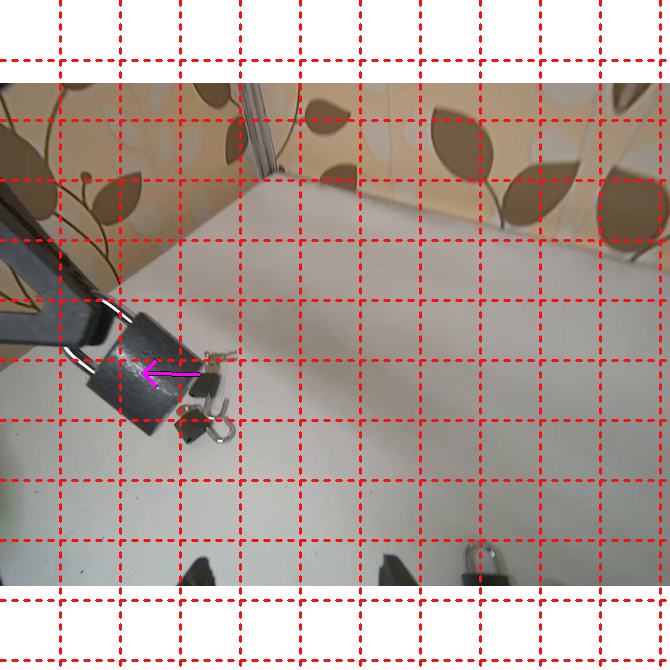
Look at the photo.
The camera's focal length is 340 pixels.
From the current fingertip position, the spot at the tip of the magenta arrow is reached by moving 5.3 cm to the left, 3.5 cm up and 4.7 cm forward.
